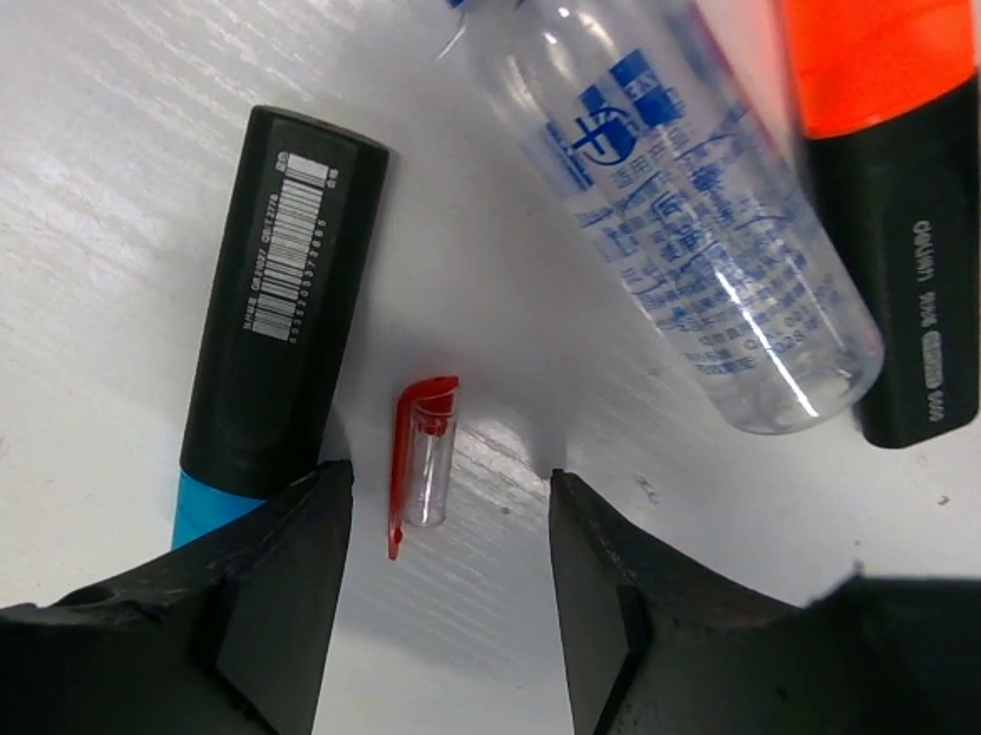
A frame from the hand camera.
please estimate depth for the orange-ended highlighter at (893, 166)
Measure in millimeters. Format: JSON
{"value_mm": 109}
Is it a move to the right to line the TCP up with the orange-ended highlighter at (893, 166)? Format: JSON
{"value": true}
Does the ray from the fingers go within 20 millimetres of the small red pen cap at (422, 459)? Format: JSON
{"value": true}
